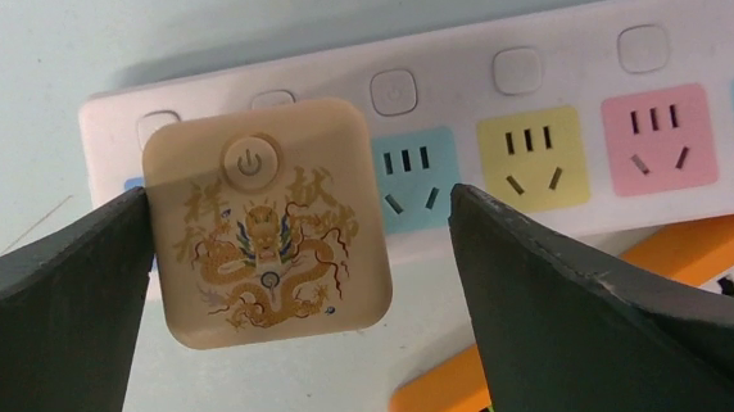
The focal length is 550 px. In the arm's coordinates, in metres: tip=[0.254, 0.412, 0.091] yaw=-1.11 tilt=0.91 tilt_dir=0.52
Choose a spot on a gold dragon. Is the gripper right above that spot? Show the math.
Gold dragon: at (270, 221)
Spot straight below the gripper: (302, 196)
Error right in the image ≈ -0.007 m
Error up in the image ≈ -0.004 m
Image right, in the arm's axes = (cos(yaw), sin(yaw)) = (cos(-1.11), sin(-1.11)) = (0.445, -0.896)
Image up, in the arm's axes = (-sin(yaw), cos(yaw)) = (0.896, 0.445)
Move = error right × image right + error up × image up = -0.007 × (0.445, -0.896) + (-0.004) × (0.896, 0.445) = (-0.007, 0.004) m
Goal = tip + move = (0.254, 0.412) + (-0.007, 0.004) = (0.247, 0.416) m
Length of the move = √((-0.007)² + 0.004²) = 0.008 m
Lined up (within 0.02 m)? 0.008 < 0.02, so yes
